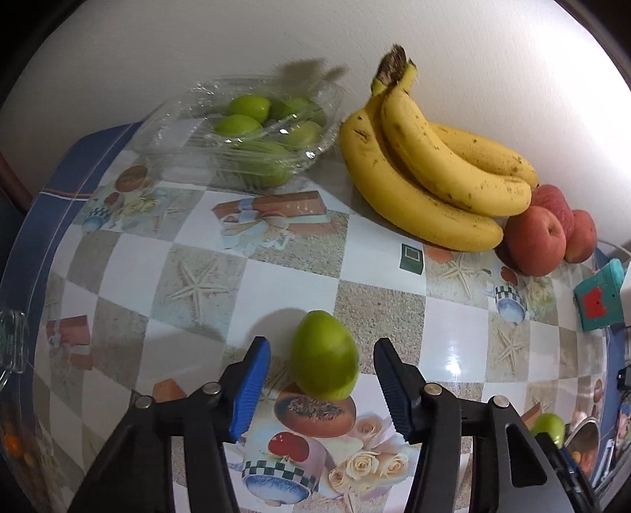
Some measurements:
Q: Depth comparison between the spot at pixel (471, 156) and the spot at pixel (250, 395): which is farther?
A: the spot at pixel (471, 156)
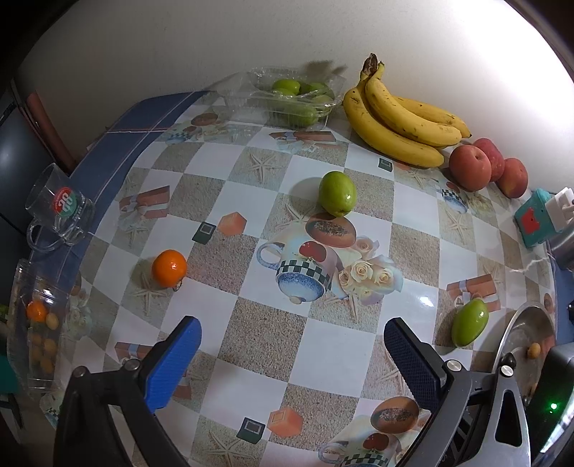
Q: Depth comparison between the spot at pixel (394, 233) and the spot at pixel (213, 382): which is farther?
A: the spot at pixel (394, 233)
